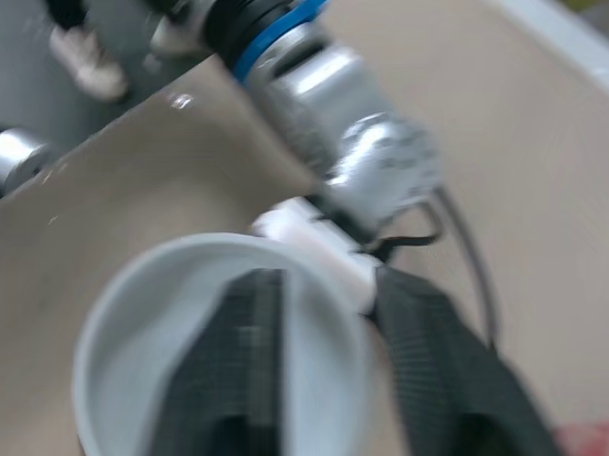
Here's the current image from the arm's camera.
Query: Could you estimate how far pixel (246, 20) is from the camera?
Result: 21.8 cm
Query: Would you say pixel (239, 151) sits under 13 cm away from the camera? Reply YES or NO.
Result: NO
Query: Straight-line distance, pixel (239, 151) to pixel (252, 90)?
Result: 8.6 cm
